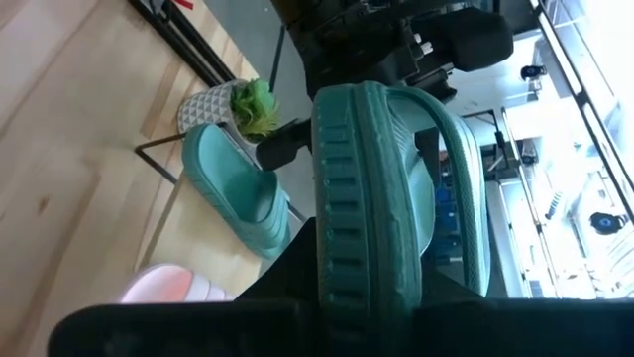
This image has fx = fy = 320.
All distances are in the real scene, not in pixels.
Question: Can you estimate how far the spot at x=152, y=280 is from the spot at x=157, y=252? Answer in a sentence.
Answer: They're about 1.9 inches apart.

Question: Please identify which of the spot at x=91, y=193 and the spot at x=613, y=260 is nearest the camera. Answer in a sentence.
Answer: It looks like the spot at x=91, y=193 is nearer.

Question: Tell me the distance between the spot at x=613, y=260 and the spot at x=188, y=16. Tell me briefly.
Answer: Roughly 195.0 inches in a straight line.

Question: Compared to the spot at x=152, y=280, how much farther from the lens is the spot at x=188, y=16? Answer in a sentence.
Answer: That's about 14.0 inches.

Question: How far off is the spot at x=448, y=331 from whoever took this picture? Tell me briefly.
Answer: About 1.9 inches.

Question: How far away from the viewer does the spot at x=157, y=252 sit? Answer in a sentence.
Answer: The camera is 13.8 inches from the spot at x=157, y=252.

